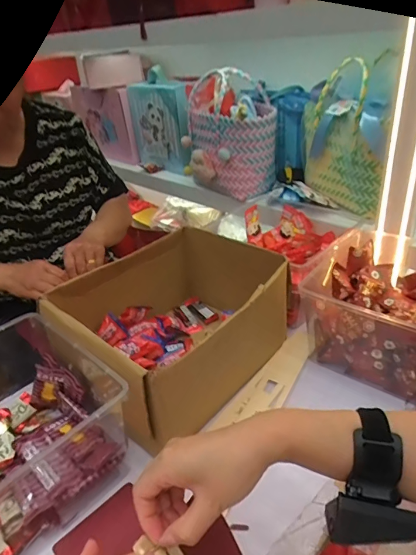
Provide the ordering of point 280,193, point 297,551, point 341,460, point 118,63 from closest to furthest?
1. point 341,460
2. point 297,551
3. point 280,193
4. point 118,63

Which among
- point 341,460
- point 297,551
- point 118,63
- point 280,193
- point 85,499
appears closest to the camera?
point 341,460

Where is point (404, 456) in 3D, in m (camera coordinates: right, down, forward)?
(0.157, 0.142, 0.327)

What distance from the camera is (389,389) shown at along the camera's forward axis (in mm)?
618

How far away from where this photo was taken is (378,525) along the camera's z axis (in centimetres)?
31.3

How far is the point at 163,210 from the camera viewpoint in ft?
4.690

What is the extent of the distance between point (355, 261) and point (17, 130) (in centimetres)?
79.1

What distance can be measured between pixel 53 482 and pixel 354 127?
824mm

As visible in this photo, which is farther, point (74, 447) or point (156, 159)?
point (156, 159)

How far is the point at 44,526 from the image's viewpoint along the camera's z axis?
1.568ft

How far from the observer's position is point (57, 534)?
47.9cm

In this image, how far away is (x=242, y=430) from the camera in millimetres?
343

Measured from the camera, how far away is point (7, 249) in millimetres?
920

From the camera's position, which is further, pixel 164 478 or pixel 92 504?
pixel 92 504

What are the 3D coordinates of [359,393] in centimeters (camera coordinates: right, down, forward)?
(23.1, 17.7, 62.5)

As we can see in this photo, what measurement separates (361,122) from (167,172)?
666 millimetres

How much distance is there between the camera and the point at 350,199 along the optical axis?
897 mm

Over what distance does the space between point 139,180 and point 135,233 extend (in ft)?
0.641

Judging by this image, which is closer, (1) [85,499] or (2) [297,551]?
(2) [297,551]

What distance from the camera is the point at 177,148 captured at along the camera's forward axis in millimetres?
1252

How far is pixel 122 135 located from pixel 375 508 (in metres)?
1.347

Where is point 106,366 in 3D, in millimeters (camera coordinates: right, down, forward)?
(-125, 109, 504)

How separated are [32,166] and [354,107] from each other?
723 mm
